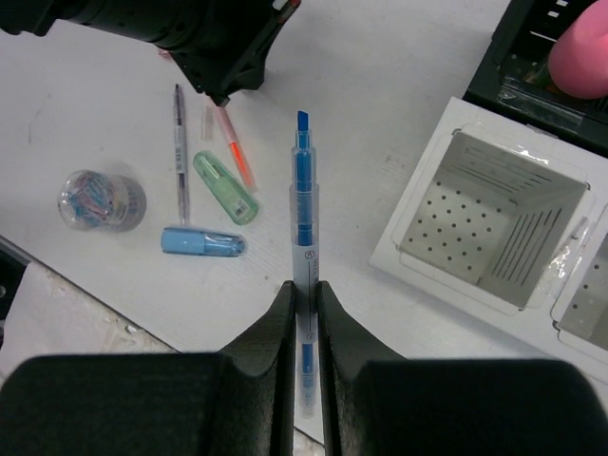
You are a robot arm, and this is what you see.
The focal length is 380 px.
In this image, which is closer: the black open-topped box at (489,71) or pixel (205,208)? the black open-topped box at (489,71)
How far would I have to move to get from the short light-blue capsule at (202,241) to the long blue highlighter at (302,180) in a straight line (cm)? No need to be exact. 26 cm
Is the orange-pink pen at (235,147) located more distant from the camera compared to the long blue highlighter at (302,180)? yes
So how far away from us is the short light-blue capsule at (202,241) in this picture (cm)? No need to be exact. 36 cm
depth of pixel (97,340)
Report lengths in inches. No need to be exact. 16 in
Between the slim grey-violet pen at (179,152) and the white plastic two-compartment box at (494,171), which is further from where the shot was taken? the slim grey-violet pen
